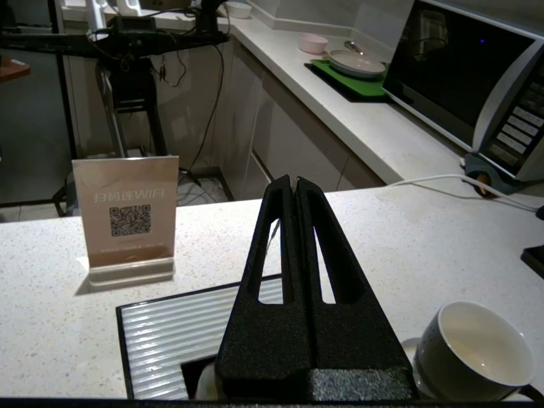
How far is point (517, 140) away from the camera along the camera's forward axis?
0.767 m

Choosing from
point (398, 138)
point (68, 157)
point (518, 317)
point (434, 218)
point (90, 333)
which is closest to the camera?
point (90, 333)

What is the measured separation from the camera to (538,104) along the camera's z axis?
72.3 centimetres

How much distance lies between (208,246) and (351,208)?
10.65 inches

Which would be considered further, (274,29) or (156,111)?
(274,29)

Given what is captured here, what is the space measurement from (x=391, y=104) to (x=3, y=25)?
1.156 metres

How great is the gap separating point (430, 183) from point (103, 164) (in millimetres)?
644

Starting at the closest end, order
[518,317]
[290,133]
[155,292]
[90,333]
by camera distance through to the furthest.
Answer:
[90,333] < [155,292] < [518,317] < [290,133]

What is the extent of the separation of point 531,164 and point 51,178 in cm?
189.3

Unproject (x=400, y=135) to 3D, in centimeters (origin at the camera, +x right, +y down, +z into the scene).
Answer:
(32.2, -17.1, 93.9)

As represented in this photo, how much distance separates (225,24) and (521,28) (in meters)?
1.084

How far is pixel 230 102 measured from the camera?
1745 millimetres

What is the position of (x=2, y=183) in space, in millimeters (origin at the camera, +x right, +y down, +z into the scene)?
(-1265, -97, 1689)

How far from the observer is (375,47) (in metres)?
1.578

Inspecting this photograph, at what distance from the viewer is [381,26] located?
1566 mm

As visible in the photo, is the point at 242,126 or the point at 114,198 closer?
the point at 114,198

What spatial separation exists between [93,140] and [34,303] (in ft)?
5.106

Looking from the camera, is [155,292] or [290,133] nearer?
[155,292]

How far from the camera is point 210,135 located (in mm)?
1921

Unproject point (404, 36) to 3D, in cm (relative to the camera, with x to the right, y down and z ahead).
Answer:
(35.5, -44.9, 100.4)

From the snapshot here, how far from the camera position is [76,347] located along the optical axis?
14.15 inches

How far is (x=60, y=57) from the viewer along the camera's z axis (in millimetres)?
1452

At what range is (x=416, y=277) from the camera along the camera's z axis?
0.542 meters
